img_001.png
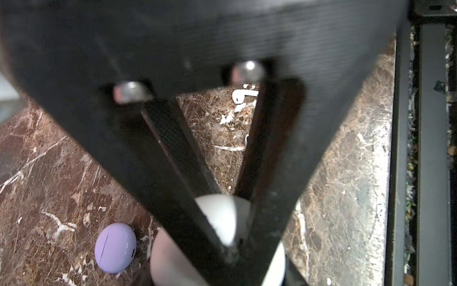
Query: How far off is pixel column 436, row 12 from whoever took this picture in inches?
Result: About 9.5 inches.
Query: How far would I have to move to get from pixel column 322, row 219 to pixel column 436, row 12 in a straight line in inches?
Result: About 9.3 inches.
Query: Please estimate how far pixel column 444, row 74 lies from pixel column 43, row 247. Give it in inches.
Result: About 20.1 inches.
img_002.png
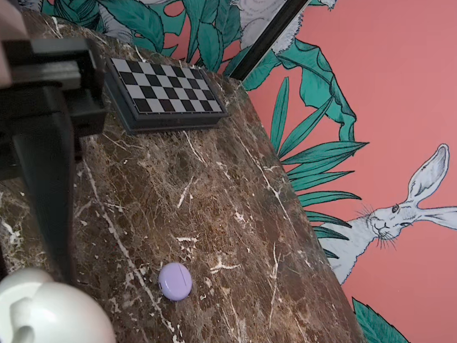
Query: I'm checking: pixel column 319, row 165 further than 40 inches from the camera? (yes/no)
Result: No.
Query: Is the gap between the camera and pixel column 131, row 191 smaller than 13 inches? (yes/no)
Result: No.
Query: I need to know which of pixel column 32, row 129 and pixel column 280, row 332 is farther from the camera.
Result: Pixel column 280, row 332.
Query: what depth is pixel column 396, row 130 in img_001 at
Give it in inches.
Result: About 9.0 inches.
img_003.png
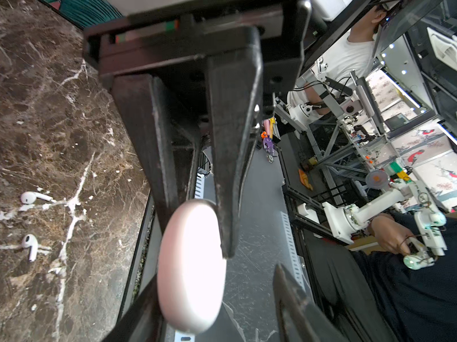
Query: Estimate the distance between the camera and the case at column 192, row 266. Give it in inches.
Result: About 2.8 inches.
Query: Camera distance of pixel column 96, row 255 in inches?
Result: About 11.4 inches.
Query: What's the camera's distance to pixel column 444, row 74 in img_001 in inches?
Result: About 9.2 inches.
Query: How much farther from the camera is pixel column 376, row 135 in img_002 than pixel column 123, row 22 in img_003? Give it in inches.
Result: 23.6 inches.
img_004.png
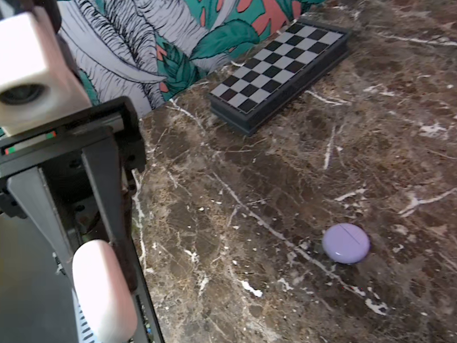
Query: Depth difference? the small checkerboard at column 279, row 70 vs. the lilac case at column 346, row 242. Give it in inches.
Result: About 8.1 inches.
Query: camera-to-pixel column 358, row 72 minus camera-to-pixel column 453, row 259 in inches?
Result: About 8.7 inches.
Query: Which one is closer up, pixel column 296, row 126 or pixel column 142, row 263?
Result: Pixel column 142, row 263.
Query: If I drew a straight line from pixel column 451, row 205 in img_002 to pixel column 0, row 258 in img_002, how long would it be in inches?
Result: About 27.9 inches.
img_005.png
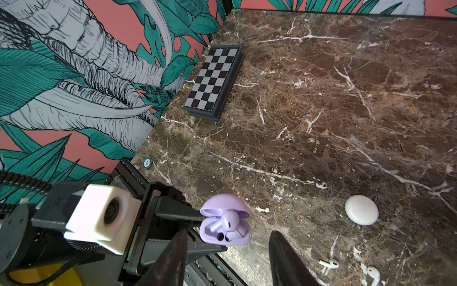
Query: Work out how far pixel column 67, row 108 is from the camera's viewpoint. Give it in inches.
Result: About 16.9 inches.
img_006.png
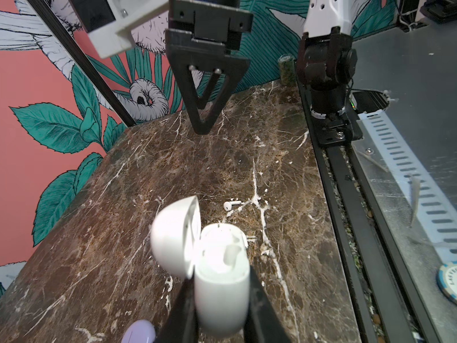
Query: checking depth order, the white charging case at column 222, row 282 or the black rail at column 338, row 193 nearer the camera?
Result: The white charging case.
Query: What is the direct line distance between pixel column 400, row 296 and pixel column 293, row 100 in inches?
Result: About 16.4 inches.
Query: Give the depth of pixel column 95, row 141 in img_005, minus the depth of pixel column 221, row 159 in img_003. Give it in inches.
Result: 17.0 inches.
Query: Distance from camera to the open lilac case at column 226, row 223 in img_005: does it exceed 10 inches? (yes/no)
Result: No.
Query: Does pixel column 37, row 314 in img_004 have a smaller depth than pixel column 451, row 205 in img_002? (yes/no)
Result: Yes.
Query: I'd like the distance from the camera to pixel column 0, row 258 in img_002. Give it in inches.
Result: About 4.2 inches.
